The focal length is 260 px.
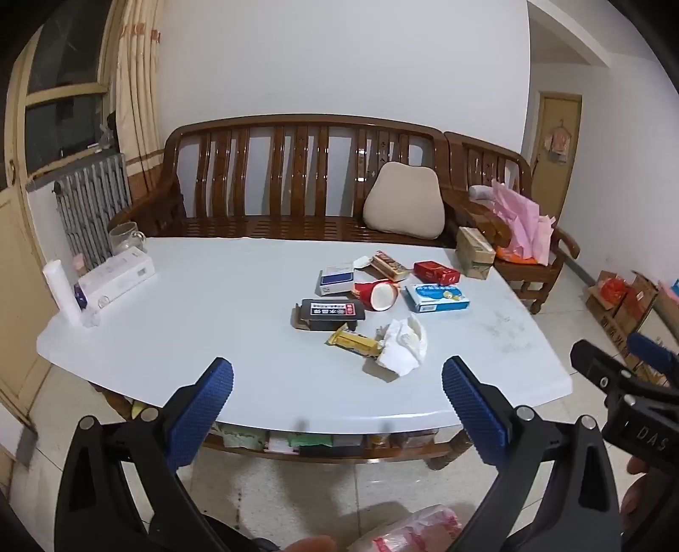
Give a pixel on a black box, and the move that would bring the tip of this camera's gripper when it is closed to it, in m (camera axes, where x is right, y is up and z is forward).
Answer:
[331,312], offset (-0.008, -0.005, 0.260)

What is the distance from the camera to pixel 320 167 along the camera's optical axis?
4.275 feet

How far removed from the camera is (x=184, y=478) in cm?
52.0

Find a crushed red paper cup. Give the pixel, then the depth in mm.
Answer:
[378, 295], 425 mm

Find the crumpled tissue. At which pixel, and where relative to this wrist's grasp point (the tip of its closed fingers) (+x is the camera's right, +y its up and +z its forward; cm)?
[401, 346], offset (8.4, -4.4, 19.4)

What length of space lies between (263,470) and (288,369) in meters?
0.524

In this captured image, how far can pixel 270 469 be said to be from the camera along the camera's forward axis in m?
0.604

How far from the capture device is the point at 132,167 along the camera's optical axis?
943mm

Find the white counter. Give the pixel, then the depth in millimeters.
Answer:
[212, 297], 440 millimeters

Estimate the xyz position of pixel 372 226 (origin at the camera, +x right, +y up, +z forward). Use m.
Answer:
(0.175, 0.297, 1.263)

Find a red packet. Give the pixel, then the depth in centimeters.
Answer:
(436, 272), 48.3 centimeters

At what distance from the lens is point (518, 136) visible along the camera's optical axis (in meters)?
1.233

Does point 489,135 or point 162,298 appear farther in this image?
point 489,135

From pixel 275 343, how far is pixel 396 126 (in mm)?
1346

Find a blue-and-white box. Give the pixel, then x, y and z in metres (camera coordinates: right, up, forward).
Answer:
(335, 278), at (-0.002, 0.013, 0.459)

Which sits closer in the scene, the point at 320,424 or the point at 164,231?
the point at 320,424

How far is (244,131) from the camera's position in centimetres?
121.1

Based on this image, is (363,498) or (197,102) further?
(197,102)

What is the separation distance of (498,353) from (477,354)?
0.142ft

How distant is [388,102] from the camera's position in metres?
1.180

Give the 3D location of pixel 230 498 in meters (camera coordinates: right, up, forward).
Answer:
(-0.302, -0.598, 0.505)

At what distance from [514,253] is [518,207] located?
0.234 m

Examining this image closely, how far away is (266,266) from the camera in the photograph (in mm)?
535
